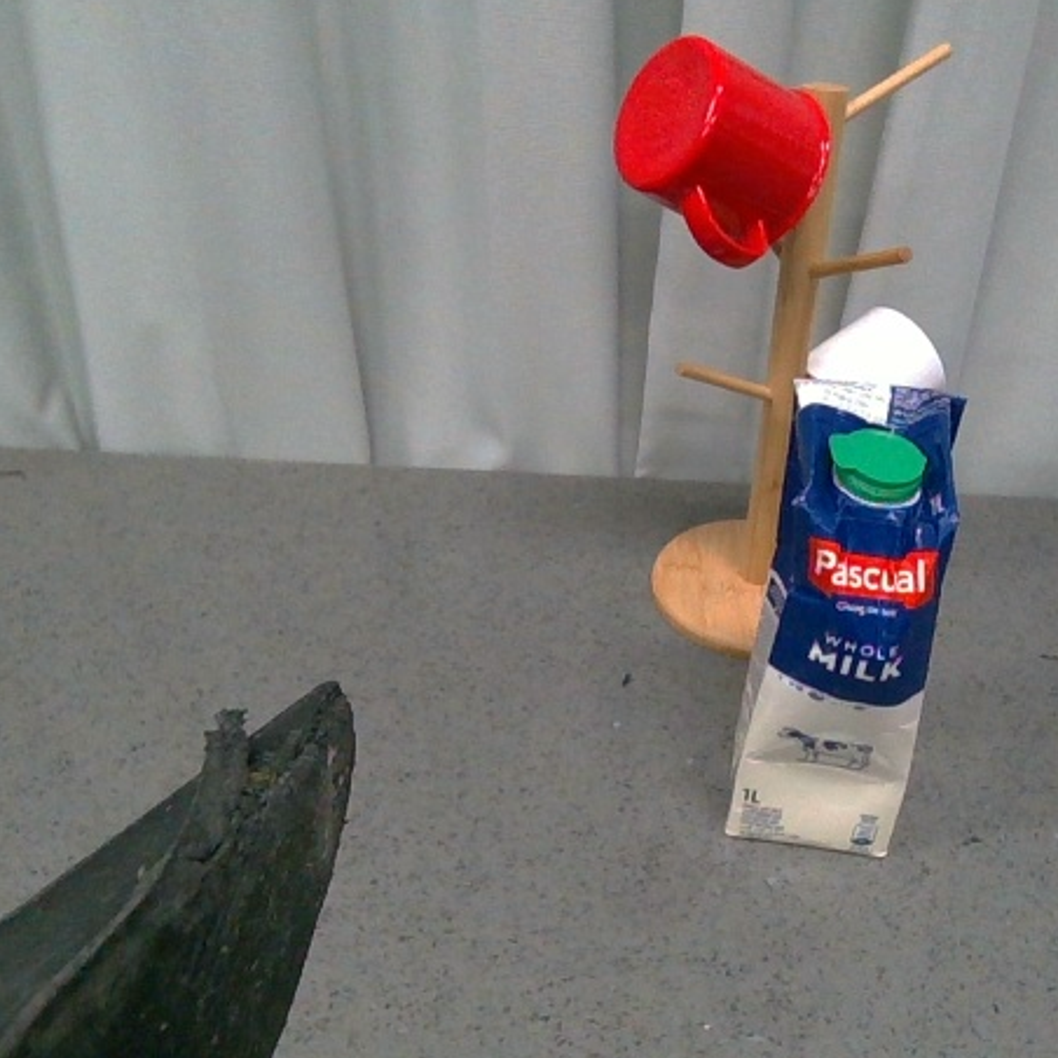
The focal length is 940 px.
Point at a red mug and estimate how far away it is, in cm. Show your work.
Location: (726, 146)
Opposite edges: (630, 89), (808, 207)
Apparent size = sqrt((808 - 630)**2 + (207 - 89)**2) = 214 px
Real size ~ 9.2 cm
Distance = focal length * real size / apparent size = 940 * 9.2 / 214 = 40.4 cm
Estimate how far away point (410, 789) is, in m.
0.442
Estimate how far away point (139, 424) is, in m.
0.683
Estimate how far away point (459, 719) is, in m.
0.482
